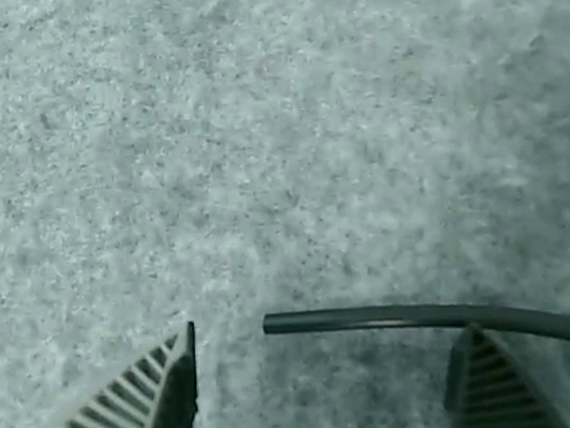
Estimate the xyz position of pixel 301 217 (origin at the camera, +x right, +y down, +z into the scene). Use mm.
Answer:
(4, 1, 160)

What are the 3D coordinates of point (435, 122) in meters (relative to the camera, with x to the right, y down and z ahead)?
(0.040, -0.024, 0.160)

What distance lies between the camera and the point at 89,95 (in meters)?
0.183

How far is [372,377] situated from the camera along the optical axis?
144 mm

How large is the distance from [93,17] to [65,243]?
0.247 feet

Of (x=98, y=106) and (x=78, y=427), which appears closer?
(x=78, y=427)

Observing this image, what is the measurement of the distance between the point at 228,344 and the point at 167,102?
7.5 centimetres

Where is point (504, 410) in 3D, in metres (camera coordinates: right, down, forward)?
(0.036, 0.032, 0.096)

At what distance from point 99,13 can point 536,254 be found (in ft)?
0.489

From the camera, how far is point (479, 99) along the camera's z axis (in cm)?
16.0

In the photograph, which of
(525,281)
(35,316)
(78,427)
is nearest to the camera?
(78,427)

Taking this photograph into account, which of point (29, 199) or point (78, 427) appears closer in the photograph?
point (78, 427)

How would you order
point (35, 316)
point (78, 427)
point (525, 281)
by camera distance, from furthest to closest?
point (35, 316), point (525, 281), point (78, 427)

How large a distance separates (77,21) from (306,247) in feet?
0.354

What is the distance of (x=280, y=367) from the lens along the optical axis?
0.487ft

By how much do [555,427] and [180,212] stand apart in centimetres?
10.9

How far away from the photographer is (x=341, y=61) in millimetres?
171

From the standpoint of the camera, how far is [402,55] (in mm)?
168

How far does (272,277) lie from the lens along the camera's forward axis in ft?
0.513

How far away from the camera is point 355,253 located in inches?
6.07

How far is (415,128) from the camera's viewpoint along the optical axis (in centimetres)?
16.1

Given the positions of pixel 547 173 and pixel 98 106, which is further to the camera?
pixel 98 106

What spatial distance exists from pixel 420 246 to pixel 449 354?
28 mm
